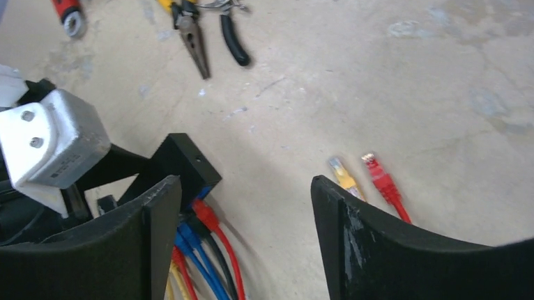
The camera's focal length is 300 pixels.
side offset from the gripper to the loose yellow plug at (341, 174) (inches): right by 3.1
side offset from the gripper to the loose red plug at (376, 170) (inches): right by 4.1
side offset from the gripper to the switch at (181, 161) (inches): left by 2.5
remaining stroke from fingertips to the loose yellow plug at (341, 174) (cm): 7.5
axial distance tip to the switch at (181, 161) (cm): 11.3
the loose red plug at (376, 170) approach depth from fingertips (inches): 2.8
